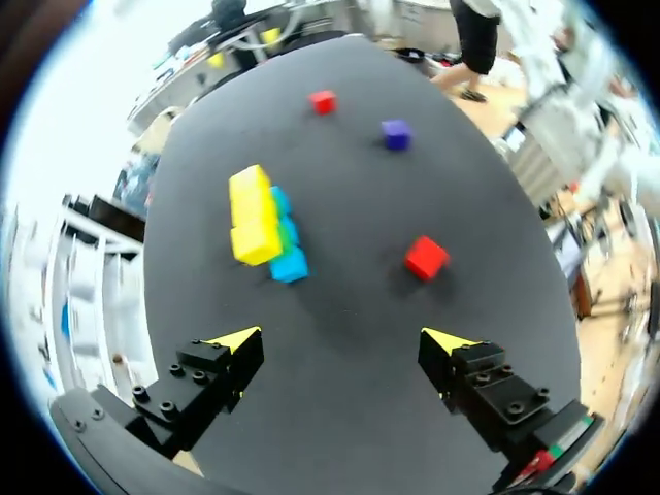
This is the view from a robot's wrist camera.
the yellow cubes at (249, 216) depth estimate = 17.9 cm.
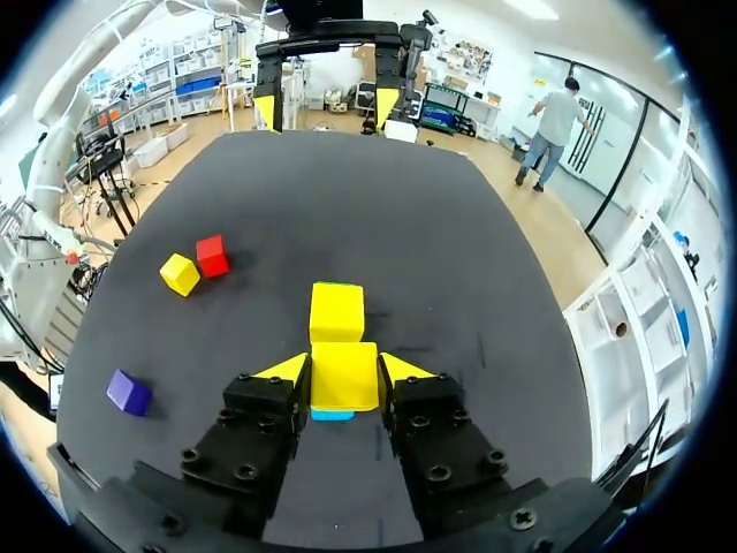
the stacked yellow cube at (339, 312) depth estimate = 13.5 cm.
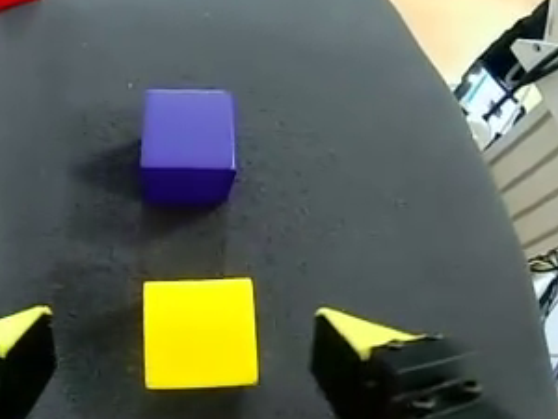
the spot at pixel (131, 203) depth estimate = 13.8 cm.
